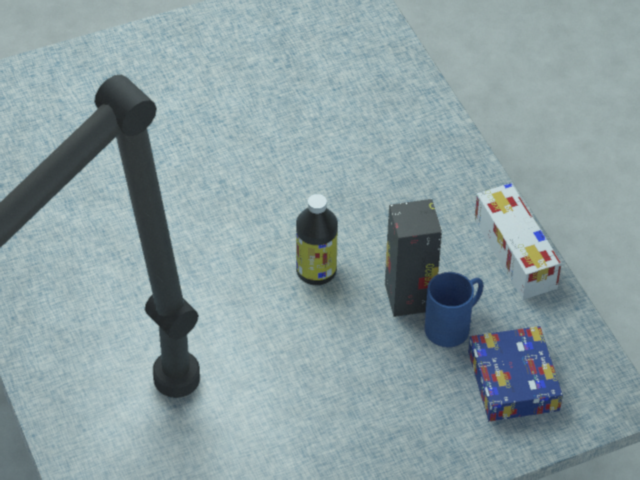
- point (274, 207) depth (centimeters): 342
- 3D distance between the mug located at (450, 308) and the box located at (411, 255) (centimeters): 11
- viewer distance to the mug located at (450, 308) (centimeters): 315
- depth of the bottle located at (316, 242) (centimeters): 322
- the box located at (411, 255) distance from lens (centimeters): 315
